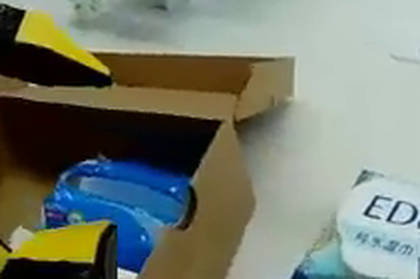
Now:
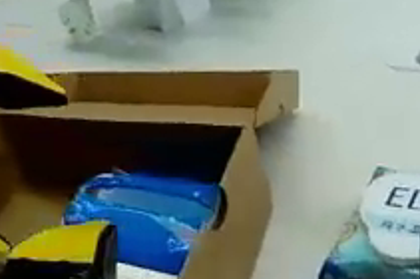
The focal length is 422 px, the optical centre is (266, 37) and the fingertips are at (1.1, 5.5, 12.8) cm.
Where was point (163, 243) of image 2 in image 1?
[136, 238]
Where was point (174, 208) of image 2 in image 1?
[149, 202]
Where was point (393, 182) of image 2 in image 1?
[375, 190]
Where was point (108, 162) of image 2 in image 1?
[93, 149]
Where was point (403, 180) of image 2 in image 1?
[386, 188]
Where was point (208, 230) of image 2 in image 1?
[174, 229]
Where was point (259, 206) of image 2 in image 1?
[239, 202]
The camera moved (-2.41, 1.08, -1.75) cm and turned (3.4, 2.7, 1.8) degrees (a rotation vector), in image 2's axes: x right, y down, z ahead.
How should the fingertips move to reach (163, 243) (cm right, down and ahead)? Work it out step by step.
In image 1: (136, 238)
Lens distortion: too large to triangulate
Estimated depth ≈ 24.4 cm
Right of the camera ≈ -6.7 cm
Down from the camera ≈ 13.3 cm
Offset = (right, down, depth) − fingertips = (-6.7, 13.3, 24.4) − (1.1, 5.5, 12.8) = (-7.8, 7.8, 11.6) cm
If I closed now, would that point be between the fingertips? no
